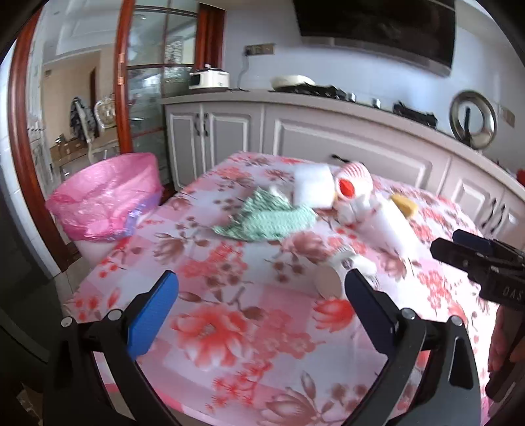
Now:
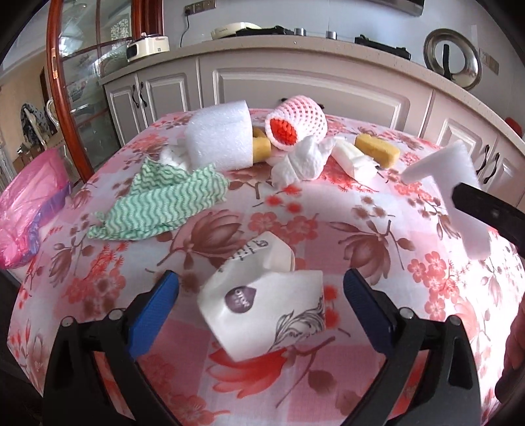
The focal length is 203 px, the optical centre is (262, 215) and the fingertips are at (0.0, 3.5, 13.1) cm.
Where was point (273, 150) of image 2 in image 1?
[338, 199]
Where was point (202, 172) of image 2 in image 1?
[305, 206]
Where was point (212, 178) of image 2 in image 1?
[309, 211]
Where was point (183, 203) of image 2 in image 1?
[292, 223]
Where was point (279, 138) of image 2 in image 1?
[343, 192]
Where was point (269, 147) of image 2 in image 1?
[337, 197]
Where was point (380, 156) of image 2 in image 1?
[405, 210]
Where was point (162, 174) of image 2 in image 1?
[273, 202]
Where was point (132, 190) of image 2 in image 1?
[245, 208]
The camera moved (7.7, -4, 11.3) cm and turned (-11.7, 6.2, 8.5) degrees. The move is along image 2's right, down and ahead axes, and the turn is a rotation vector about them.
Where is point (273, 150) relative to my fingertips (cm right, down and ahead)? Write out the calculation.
Match in image 1: (338, 199)
Lens distortion: too large to triangulate
Depth ≈ 25.0 cm
Right of the camera ≈ 1.5 cm
Down from the camera ≈ -8.4 cm
From the fingertips = (right, down, depth) − fingertips = (1.5, -8.4, 25.0) − (0.0, 3.5, 13.1) = (1.5, -11.9, 11.9) cm
Would closing now pinch that exact spot? no
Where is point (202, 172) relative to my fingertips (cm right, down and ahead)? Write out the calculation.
Match in image 1: (305, 206)
Lens distortion: small
Corrected for the turn = (305, 206) rotated by (11.7, -6.2, -8.5) degrees = (279, 159)
Parallax in x = 279 − 202 = 77 px
Pixels from centre = 279 − 262 = 17 px
Depth = (focal length × move right − pixels from centre × move ahead) ÷ parallax = (203 × 7.7 − 17 × 11.3) ÷ 77 = (1563.1 − 192.1) ÷ 77 = 1371 ÷ 77 = 17.8 cm
Right of the camera ≈ -5.5 cm
Down from the camera ≈ -4.0 cm
From the fingertips = (right, down, depth) − fingertips = (-5.5, -4.0, 17.8) − (0.0, 3.5, 13.1) = (-5.5, -7.5, 4.7) cm
Would closing now pinch that exact spot? no
